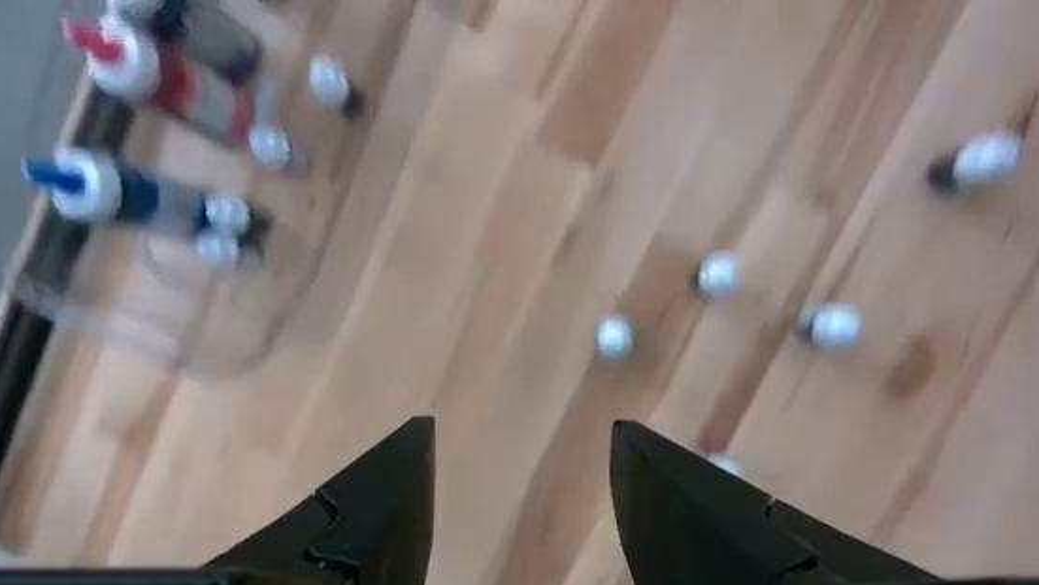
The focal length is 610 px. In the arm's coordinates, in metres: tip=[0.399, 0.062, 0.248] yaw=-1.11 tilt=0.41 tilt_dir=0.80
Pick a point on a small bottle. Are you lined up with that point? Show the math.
Small bottle: pixel (102, 191)
Going straight down, the gripper lands at: (559, 394)
Error right in the picture: about -0.206 m
Error up in the picture: about 0.096 m
Picture right, in the arm's axes = (cos(yaw), sin(yaw)) = (cos(-1.11), sin(-1.11)) = (0.445, -0.896)
Picture up, in the arm's axes = (-sin(yaw), cos(yaw)) = (0.896, 0.445)
Move = error right * picture right + error up * picture up = -0.206 * (0.445, -0.896) + 0.096 * (0.896, 0.445) = (-0.006, 0.227) m
Goal = tip + move = (0.399, 0.062) + (-0.006, 0.227) = (0.393, 0.289) m
Length of the move = sqrt((-0.006)^2 + 0.227^2) = 0.227 m
Lined up (within 0.02 m)? 0.227 >= 0.02, so no
